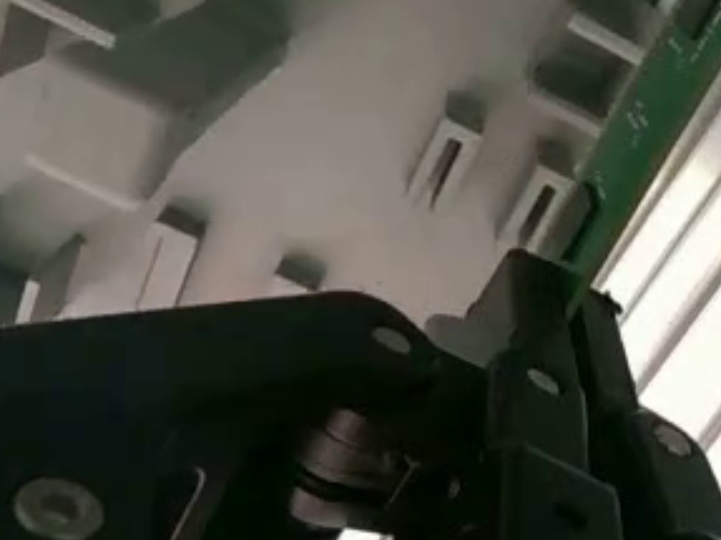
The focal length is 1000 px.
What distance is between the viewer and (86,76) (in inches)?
8.90

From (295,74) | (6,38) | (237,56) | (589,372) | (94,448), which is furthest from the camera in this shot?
(295,74)

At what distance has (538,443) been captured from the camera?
10.9 cm

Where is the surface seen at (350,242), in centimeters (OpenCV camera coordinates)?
(-0.3, -1.0, 38.1)

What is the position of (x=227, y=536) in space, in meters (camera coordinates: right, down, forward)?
(-0.014, 0.028, 0.106)

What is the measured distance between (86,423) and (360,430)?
37mm

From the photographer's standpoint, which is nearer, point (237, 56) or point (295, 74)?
point (237, 56)

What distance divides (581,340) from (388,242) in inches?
9.15

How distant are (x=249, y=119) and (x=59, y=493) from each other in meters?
0.30

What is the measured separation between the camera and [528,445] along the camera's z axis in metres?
0.11

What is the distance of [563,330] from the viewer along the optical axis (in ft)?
0.47

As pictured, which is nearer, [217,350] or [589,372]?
[217,350]

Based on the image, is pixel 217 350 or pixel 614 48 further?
pixel 614 48

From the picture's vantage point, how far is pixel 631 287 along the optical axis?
0.38 m

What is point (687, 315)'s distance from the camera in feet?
1.25

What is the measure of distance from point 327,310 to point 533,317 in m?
0.04

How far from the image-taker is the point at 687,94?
16.0 centimetres

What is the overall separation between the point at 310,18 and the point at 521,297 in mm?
226

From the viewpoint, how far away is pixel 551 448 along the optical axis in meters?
0.11

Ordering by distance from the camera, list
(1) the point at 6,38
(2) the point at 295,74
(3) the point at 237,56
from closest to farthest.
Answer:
1. (3) the point at 237,56
2. (1) the point at 6,38
3. (2) the point at 295,74

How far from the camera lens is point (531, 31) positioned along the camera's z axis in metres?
0.34

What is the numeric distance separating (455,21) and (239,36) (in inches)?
2.87

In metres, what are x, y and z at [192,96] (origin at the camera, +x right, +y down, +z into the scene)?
(-0.038, -0.039, 0.241)
